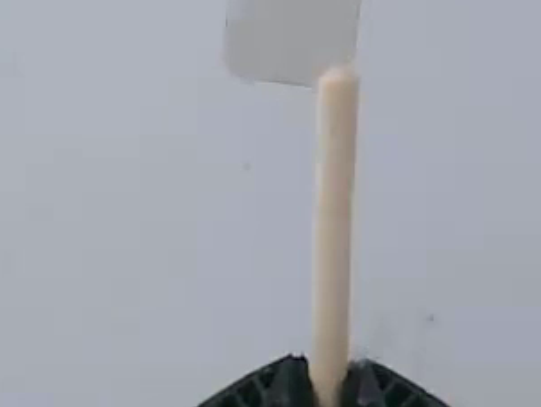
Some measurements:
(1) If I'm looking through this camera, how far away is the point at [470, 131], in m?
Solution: 0.362 m
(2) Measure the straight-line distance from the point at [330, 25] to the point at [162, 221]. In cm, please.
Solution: 11.9 cm
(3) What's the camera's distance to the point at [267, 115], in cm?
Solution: 37.2 cm
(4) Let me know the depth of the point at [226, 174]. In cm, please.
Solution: 37.9 cm
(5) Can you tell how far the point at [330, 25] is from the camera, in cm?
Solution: 36.1 cm
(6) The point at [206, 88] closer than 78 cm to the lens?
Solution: yes
